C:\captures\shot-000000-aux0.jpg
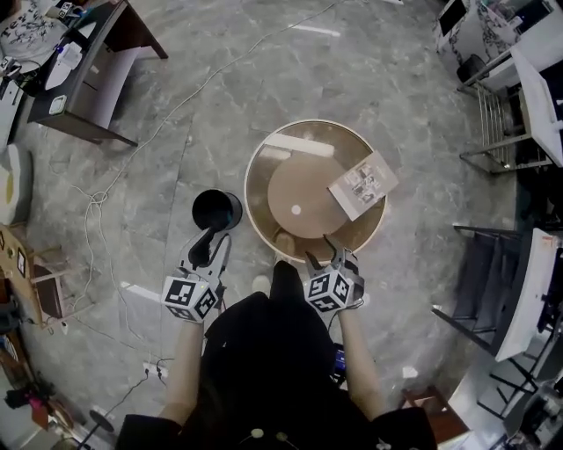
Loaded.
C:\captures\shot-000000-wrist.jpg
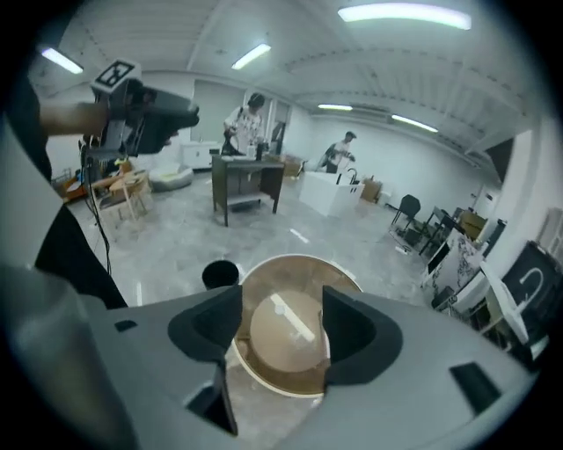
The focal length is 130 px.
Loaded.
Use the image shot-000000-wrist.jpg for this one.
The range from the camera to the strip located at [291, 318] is 61 cm.
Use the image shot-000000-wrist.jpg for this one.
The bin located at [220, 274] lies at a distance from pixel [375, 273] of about 150 cm.
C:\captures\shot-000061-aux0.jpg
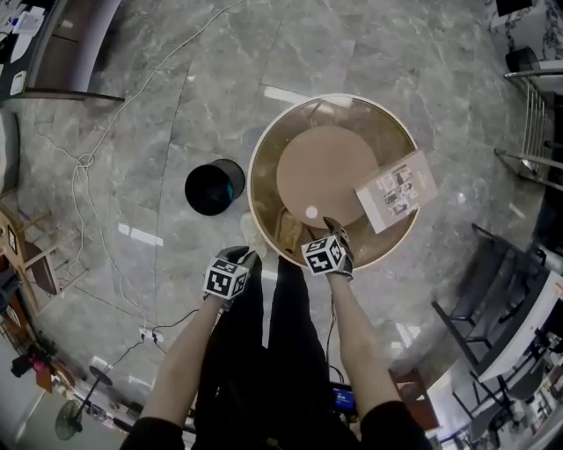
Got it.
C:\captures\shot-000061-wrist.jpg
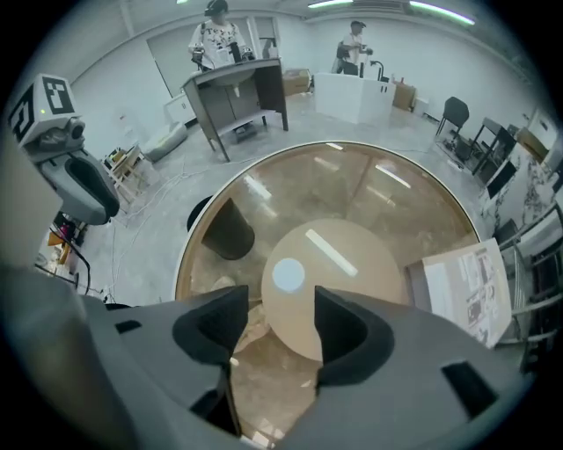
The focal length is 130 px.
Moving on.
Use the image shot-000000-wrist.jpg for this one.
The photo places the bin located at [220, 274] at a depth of 83 cm.
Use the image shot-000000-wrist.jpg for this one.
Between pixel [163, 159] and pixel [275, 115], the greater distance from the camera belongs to pixel [275, 115].
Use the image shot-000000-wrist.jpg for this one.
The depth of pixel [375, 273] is 121 cm.
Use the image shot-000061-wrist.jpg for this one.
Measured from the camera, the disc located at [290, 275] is 38 cm away.
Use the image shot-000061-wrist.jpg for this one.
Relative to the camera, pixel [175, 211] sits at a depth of 86 cm.
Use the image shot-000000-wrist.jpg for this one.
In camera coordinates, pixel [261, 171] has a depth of 184 cm.
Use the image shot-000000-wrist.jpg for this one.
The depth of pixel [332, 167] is 292 cm.
